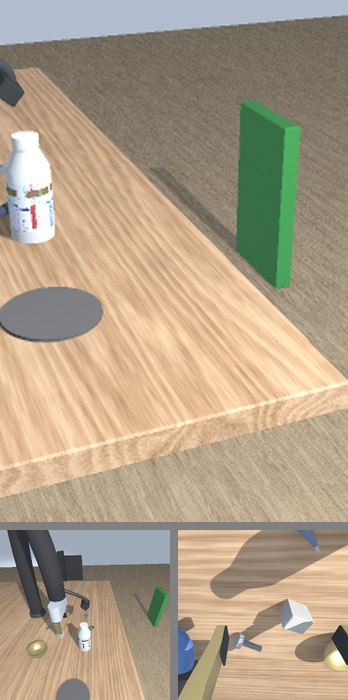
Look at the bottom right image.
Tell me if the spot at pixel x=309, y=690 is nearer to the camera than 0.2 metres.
Nope.

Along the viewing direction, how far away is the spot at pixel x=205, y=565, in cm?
About 13.7 centimetres.

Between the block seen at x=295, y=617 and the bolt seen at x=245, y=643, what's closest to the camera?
The block.

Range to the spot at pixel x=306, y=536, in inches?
About 4.6 inches.

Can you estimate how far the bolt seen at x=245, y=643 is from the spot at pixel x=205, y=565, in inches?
About 4.8 inches.

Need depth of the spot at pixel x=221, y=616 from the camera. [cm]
About 18.4 centimetres.

